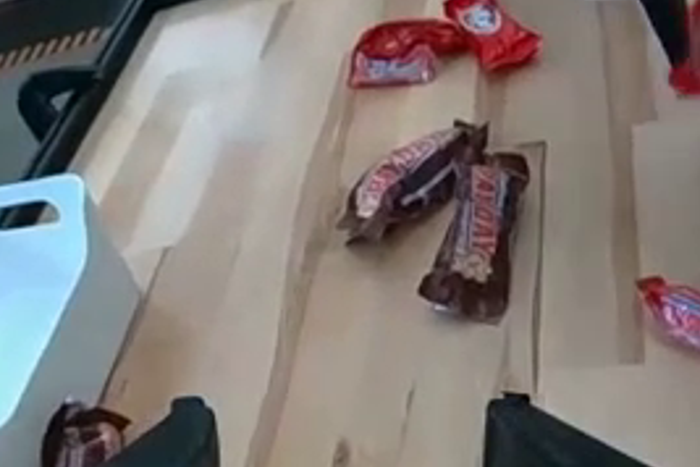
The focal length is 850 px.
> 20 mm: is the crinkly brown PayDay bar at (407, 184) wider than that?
yes
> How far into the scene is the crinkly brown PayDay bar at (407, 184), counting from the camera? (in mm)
around 449 mm
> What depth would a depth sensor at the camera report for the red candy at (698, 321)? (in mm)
around 339 mm
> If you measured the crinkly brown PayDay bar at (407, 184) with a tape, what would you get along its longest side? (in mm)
around 88 mm
